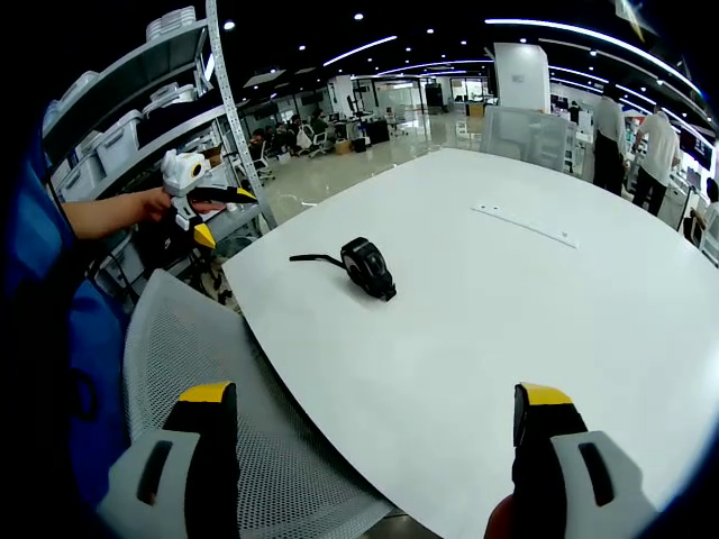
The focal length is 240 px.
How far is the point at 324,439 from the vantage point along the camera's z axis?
10.09 inches

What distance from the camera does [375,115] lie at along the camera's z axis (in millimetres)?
4829

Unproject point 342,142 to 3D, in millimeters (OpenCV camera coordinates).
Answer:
(-547, -2811, 4406)

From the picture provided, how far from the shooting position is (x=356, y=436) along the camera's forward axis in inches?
9.35

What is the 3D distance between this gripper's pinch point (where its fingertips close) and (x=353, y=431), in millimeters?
172

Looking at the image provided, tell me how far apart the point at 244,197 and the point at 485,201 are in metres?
0.590

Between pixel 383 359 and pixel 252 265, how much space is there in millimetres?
427

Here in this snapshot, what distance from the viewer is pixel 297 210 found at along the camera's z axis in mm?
2843

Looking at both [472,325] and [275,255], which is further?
[275,255]

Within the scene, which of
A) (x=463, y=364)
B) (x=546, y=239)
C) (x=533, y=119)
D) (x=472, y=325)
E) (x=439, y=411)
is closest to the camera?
(x=439, y=411)

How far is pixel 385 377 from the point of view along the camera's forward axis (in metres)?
0.291

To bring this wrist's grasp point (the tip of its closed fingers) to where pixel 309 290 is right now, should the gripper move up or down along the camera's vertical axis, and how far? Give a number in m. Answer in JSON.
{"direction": "up", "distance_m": 0.035}

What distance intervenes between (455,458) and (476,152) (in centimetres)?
119.4

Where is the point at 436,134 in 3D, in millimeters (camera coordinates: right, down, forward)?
(1573, -3287, 4646)

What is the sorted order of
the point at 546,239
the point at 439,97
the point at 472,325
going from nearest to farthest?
1. the point at 472,325
2. the point at 546,239
3. the point at 439,97

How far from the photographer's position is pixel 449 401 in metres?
0.248

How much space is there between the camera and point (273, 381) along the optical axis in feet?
1.084

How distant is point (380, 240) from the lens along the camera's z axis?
52.4 centimetres

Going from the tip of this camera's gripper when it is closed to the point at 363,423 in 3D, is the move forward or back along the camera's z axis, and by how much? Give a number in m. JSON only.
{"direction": "forward", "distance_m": 0.123}

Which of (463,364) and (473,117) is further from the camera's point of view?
(473,117)

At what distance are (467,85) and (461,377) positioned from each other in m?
7.362

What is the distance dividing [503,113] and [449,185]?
2.191 feet

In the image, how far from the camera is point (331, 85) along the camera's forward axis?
16.039 feet

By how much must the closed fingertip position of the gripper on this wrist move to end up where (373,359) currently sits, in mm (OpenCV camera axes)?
(3, 53, 189)

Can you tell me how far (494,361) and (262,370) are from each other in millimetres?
352

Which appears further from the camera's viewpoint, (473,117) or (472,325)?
(473,117)

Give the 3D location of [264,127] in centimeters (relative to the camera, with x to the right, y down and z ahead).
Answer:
(-278.5, -400.6, 505.5)
